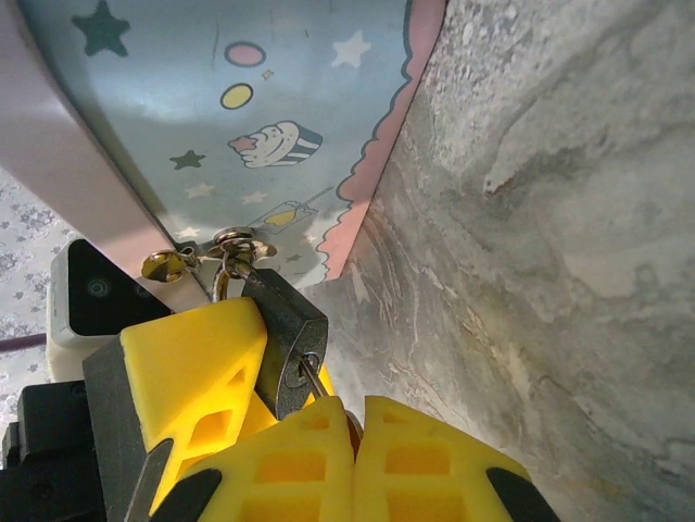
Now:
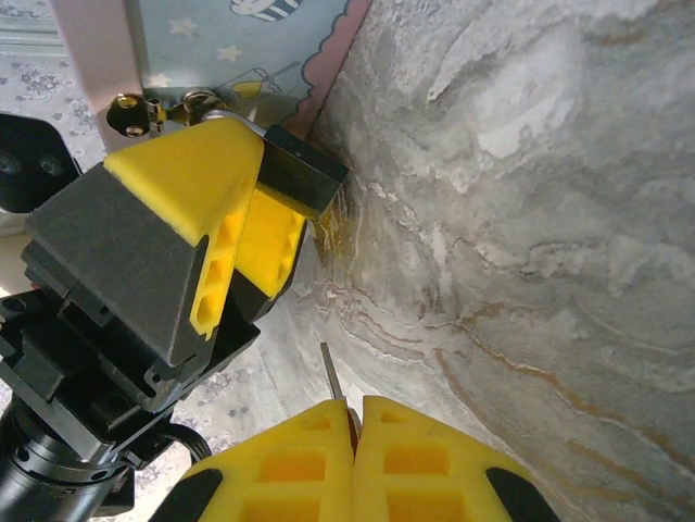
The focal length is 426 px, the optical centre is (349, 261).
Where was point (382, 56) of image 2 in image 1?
[419, 123]
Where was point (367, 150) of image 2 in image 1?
[415, 229]
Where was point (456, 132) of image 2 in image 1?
[530, 241]
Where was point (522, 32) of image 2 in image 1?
[627, 126]
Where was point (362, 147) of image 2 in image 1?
[408, 223]
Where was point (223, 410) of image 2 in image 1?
hidden
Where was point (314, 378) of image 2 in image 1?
hidden
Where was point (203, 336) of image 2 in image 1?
hidden
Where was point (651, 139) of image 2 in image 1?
out of view
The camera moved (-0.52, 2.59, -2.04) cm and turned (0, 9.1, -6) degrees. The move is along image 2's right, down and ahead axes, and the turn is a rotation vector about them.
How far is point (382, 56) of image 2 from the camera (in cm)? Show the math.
Match in image 1: (419, 123)
Lens distortion: small
Without the rotation = (419, 123) rotated by (0, -9.1, 6) degrees = (365, 130)
Parallax in y = 130 - 56 = 74 px
Pixels from centre = 130 - 261 = -131 px
Depth = (focal length * move down - pixels from centre * move ahead) / parallax = (426 * 2.59 - (-131) * (-2.04)) / 74 = (1103.34 - 267.24) / 74 = 836.1 / 74 = 11.3 cm
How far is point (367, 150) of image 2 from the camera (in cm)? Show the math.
Match in image 1: (415, 229)
Lens distortion: small
Without the rotation = (415, 229) rotated by (0, -9.1, 6) degrees = (350, 233)
Parallax in y = 233 - 150 = 83 px
Pixels from centre = 233 - 261 = -28 px
Depth = (focal length * move down - pixels from centre * move ahead) / parallax = (426 * 2.59 - (-28) * (-2.04)) / 83 = (1103.34 - 57.12) / 83 = 1046.22 / 83 = 12.6 cm
